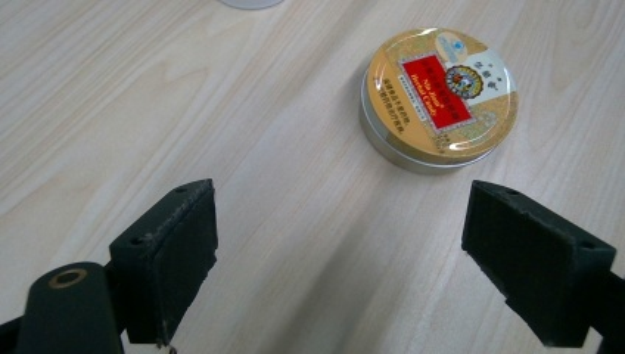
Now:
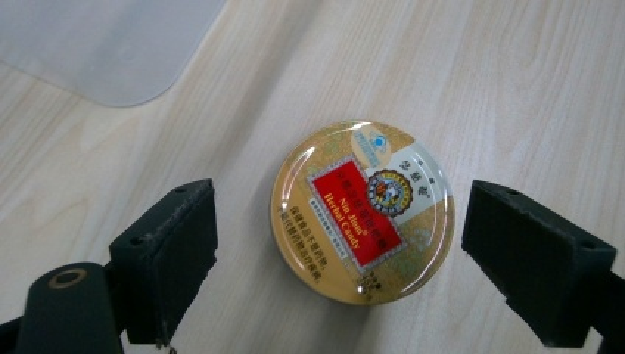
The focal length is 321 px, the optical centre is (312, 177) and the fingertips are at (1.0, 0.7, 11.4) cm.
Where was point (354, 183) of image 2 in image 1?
[436, 70]
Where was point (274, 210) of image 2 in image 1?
[370, 78]
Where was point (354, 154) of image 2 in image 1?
[437, 51]
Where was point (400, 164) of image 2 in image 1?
[474, 63]
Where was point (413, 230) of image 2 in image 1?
[482, 111]
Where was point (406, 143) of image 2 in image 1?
[480, 50]
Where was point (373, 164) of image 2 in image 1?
[452, 60]
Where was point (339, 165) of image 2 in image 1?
[424, 57]
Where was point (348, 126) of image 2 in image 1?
[434, 30]
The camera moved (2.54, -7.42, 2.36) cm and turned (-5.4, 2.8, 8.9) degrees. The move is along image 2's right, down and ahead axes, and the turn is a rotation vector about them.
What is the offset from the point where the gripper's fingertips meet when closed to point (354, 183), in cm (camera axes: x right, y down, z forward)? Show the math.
Same point in image 1: (436, 70)
Lens distortion: small
With the camera's turn undone = (436, 70) rotated by (5.4, -2.8, -8.9) degrees = (402, 20)
Parallax in y = 20 − 183 = -163 px
Pixels from centre = 20 − 177 = -157 px
Depth = (focal length × move down − pixels from centre × move ahead) / parallax = (321 × (-7.42) − (-157) × 2.36) / (-163) = (-2381.82 − (-370.52)) / (-163) = -2011.3 / (-163) = 12.3 cm
Right of the camera = (x − centre x) × depth / focal length = (354 − 312) × 12.3 / 321 = 1.6 cm
Down from the camera = (y − centre y) × depth / focal length = (183 − 177) × 12.3 / 321 = 0.2 cm
From the fingertips = (right, down, depth) − fingertips = (1.6, 0.2, 12.3) − (1.0, 0.7, 11.4) = (0.6, -0.5, 0.9) cm
If I closed now, would that point be between the fingertips? maybe
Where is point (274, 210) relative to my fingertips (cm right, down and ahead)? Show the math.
Same point in image 1: (370, 78)
Lens distortion: small
With the camera's turn undone = (370, 78) rotated by (5.4, -2.8, -8.9) degrees = (337, 38)
Parallax in y = 38 − 210 = -172 px
Pixels from centre = 38 − 177 = -139 px
Depth = (focal length × move down − pixels from centre × move ahead) / parallax = (321 × (-7.42) − (-139) × 2.36) / (-172) = (-2381.82 − (-328.04)) / (-172) = -2053.78 / (-172) = 11.9 cm
Right of the camera = (x − centre x) × depth / focal length = (274 − 312) × 11.9 / 321 = -1.4 cm
Down from the camera = (y − centre y) × depth / focal length = (210 − 177) × 11.9 / 321 = 1.2 cm
From the fingertips = (right, down, depth) − fingertips = (-1.4, 1.2, 11.9) − (1.0, 0.7, 11.4) = (-2.4, 0.5, 0.5) cm
If I closed now, would that point be between the fingertips? maybe
